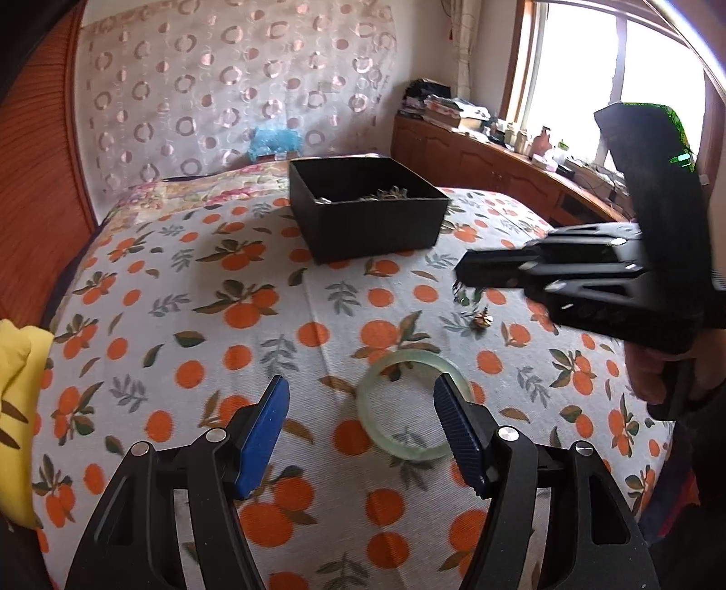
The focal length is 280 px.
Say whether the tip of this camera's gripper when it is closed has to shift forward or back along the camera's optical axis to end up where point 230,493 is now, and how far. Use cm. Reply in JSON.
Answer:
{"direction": "back", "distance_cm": 7.4}

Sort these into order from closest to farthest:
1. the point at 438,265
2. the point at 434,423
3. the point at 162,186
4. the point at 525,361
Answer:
1. the point at 434,423
2. the point at 525,361
3. the point at 438,265
4. the point at 162,186

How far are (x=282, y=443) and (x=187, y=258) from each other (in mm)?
197

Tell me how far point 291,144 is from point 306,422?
204.4 centimetres

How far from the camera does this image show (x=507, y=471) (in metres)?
0.056

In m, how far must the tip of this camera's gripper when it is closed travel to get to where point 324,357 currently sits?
0.049

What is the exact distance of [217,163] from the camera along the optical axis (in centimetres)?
161.4

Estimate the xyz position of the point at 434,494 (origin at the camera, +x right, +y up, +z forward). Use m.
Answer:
(0.038, -0.097, 0.119)

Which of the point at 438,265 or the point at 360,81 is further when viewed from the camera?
the point at 360,81

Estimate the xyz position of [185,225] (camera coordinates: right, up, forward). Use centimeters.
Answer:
(-20.5, 9.6, 26.7)

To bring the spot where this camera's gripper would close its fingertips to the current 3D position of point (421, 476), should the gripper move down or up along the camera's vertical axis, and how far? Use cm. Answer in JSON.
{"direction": "down", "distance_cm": 5.4}

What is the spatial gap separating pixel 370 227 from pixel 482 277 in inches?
4.28

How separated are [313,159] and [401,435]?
0.284 m

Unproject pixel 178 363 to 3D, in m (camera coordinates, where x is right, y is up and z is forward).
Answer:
(-0.122, -0.036, 0.153)

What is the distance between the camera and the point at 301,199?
241 mm

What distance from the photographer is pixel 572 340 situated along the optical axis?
0.208 metres

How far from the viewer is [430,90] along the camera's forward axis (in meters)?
1.591

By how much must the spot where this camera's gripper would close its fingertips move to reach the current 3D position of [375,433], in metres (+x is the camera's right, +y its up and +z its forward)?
(0.008, -0.033, 0.012)

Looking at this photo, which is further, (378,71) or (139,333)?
(378,71)

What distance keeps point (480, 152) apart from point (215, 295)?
1.678 m

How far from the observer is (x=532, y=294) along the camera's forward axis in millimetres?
123

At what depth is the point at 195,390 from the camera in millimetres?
143

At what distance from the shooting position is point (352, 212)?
0.209 metres

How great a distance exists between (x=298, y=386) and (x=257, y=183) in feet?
3.876

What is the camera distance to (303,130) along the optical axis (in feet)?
5.698

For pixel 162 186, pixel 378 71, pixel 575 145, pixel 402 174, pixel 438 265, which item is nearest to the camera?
pixel 438 265
